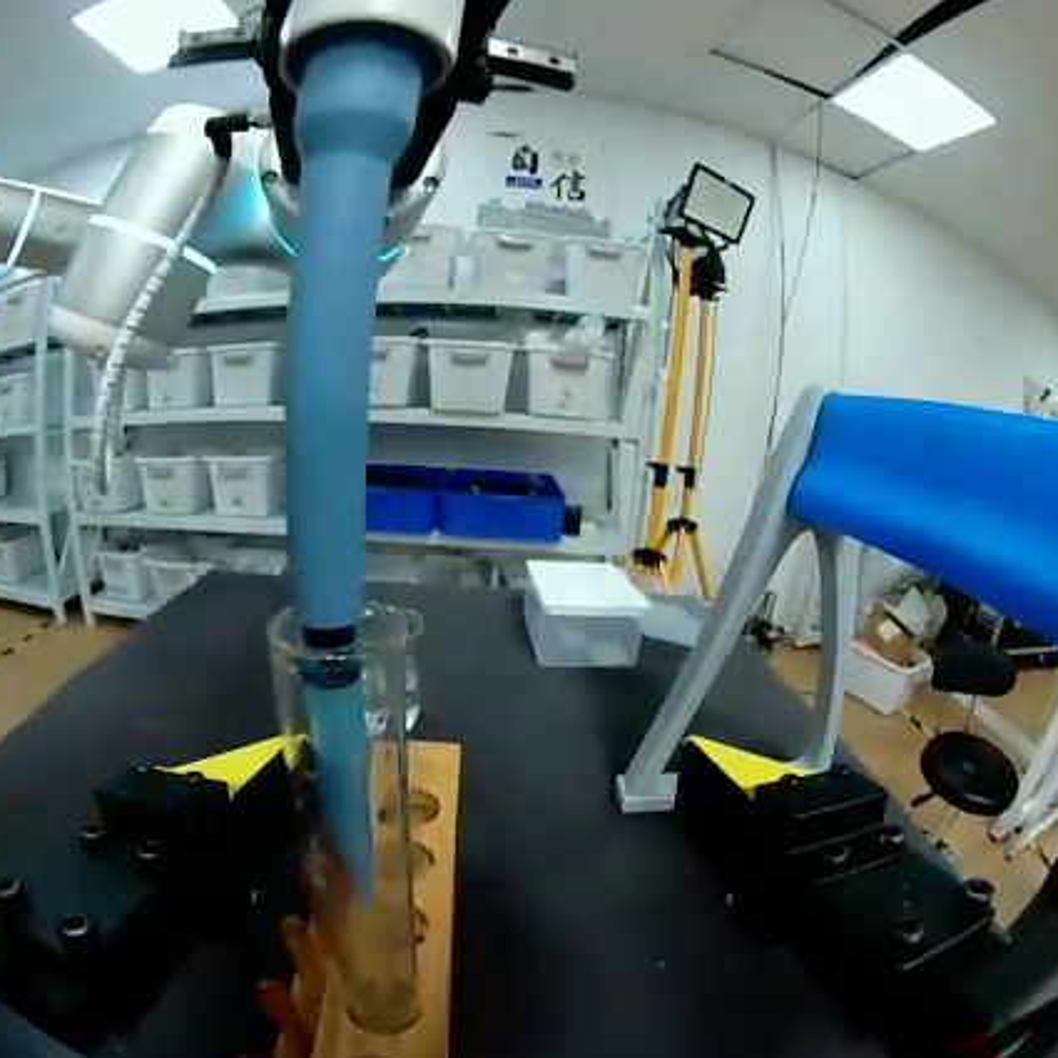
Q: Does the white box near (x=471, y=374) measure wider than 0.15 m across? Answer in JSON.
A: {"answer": true}
